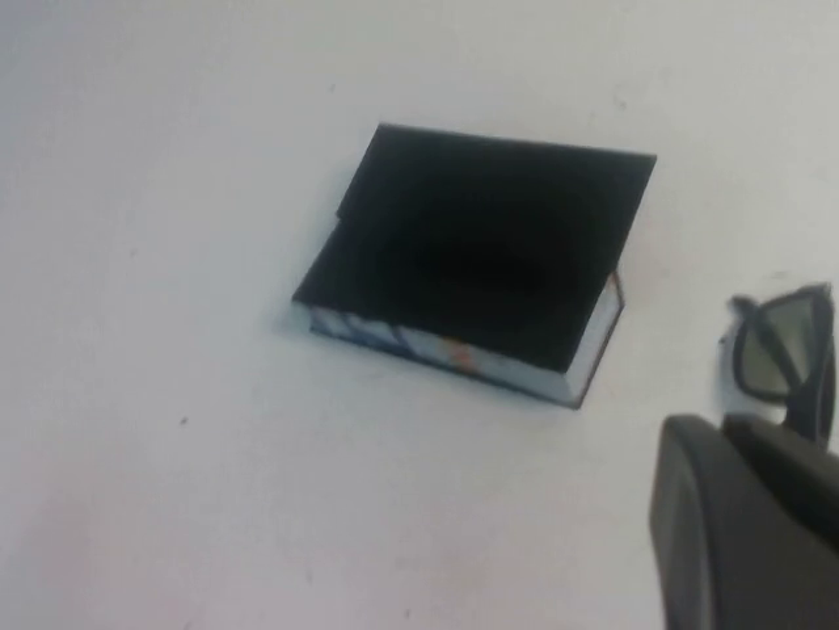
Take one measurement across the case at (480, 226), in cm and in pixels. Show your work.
True size ≈ 13.0 cm
Opposite edges: (438, 366), (506, 140)
Size in the image = √((506 - 438)² + (366 - 140)²) = 236 px
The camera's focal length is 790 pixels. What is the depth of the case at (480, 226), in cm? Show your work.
Depth = focal length × true size / size in the image = 790 × 13.0 / 236 = 43.5 cm
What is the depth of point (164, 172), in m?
0.62
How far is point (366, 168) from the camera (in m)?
0.47
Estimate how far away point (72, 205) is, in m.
0.64
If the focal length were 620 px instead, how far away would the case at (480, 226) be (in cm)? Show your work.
Depth = focal length × true size / size in the image = 620 × 13.0 / 236 = 34.2 cm
